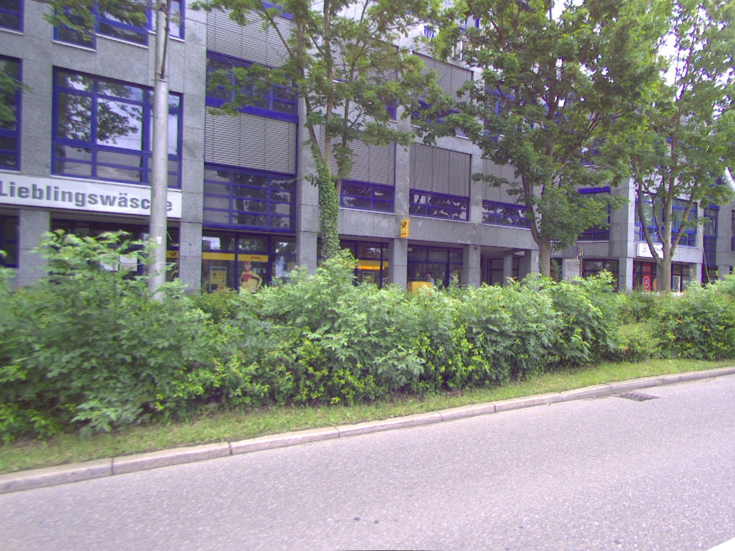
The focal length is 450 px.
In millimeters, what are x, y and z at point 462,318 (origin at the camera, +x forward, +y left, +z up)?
(6662, -1421, -621)

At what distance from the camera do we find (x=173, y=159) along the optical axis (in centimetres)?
1394

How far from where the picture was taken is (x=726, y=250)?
98.1ft

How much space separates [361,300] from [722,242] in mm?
33747

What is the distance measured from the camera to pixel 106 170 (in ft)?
43.0

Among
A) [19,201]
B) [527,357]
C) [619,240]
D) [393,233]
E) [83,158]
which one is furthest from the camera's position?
[619,240]

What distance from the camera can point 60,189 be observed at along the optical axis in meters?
12.3

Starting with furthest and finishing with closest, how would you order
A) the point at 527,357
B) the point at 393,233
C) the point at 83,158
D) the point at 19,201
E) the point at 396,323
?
the point at 393,233 > the point at 83,158 > the point at 19,201 > the point at 527,357 > the point at 396,323

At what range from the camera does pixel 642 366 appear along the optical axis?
7.84 meters

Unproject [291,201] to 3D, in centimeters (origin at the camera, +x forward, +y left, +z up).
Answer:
(1609, 263, 251)

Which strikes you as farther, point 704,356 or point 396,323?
point 704,356

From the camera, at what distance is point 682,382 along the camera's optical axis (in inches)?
286

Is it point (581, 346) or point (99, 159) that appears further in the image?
point (99, 159)

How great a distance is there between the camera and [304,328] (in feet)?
18.7

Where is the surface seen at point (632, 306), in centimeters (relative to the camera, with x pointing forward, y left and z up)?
(1680, -1018, -116)

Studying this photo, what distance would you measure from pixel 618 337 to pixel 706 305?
2.34 metres

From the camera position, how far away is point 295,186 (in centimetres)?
1613

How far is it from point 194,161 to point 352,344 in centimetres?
1065

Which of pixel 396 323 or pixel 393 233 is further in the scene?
pixel 393 233

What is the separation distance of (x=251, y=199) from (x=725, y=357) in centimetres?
1364

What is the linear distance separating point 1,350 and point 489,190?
59.9ft

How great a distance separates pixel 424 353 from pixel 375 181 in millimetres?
11746

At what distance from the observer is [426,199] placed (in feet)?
59.6
